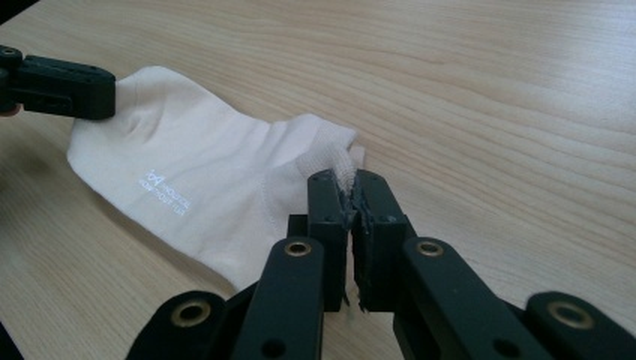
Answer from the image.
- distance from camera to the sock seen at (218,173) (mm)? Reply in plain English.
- In this image, the depth of the sock seen at (218,173) is roughly 166 mm.
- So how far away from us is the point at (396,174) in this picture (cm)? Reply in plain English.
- The camera sees the point at (396,174) at a depth of 16.6 cm.
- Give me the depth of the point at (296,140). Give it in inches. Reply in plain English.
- Along the camera's viewing axis, the point at (296,140) is 6.3 in out.
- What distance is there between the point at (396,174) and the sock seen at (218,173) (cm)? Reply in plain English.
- Measured point to point, the point at (396,174) and the sock seen at (218,173) are 9.1 cm apart.
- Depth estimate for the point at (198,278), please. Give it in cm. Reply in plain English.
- The range from the camera to the point at (198,278) is 15.5 cm.
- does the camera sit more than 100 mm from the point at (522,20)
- Yes
